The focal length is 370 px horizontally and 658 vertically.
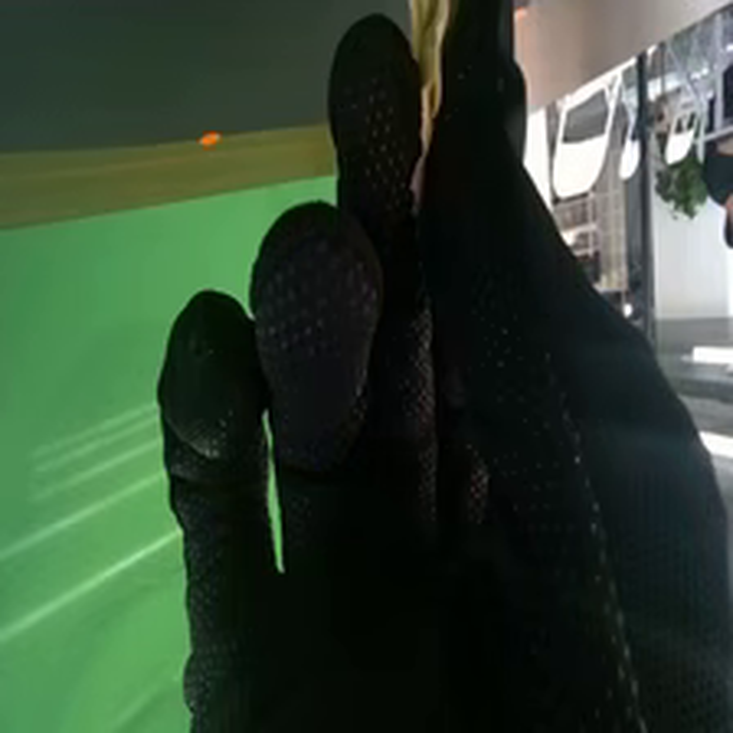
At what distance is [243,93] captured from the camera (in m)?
0.221
